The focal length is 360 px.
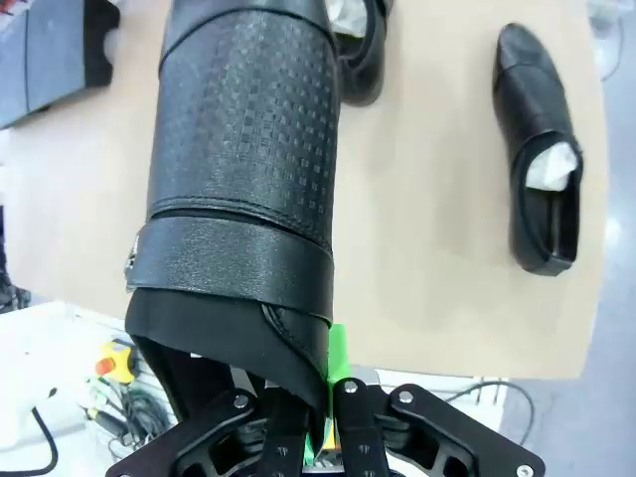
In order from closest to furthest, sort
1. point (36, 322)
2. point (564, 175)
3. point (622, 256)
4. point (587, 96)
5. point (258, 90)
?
point (258, 90) < point (564, 175) < point (587, 96) < point (36, 322) < point (622, 256)

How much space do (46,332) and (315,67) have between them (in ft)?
3.11

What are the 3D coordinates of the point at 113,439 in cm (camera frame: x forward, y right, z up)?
(77.5, -55.9, -53.0)

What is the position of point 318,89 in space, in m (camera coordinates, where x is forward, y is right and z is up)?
(0.105, 0.000, 0.048)

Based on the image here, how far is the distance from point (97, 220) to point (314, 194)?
1.929 feet

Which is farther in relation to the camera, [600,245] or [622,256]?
[622,256]

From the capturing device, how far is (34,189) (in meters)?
0.62

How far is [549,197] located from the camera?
316 millimetres

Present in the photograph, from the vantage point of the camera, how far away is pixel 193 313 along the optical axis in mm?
84

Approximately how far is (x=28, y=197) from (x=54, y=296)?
23.9 centimetres

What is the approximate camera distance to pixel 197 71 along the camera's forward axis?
0.319 feet

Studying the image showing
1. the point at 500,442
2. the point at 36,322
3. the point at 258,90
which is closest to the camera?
the point at 500,442

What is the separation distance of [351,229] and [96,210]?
44.5 centimetres

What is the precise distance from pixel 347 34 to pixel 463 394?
535 millimetres

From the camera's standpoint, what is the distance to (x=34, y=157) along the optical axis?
0.61 m

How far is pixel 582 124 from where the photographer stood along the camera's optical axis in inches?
12.54

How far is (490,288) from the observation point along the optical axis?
37.4cm

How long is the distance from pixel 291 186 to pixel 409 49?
0.37 meters

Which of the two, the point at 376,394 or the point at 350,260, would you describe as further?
the point at 350,260

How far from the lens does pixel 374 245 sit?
41.1 centimetres

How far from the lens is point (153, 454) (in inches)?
2.87

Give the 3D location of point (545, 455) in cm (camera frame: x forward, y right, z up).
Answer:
(113.8, 97.0, -89.8)
